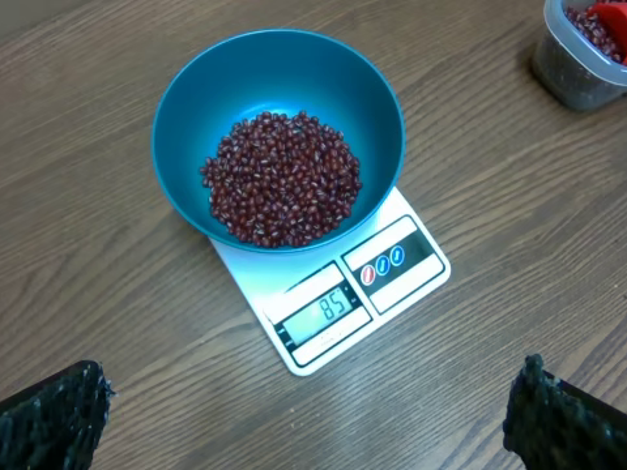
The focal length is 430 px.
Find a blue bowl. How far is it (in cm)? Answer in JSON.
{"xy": [278, 71], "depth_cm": 33.4}
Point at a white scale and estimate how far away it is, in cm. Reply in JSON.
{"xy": [325, 293], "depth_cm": 33.1}
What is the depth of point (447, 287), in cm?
35.2
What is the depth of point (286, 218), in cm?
31.5
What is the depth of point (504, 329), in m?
0.34
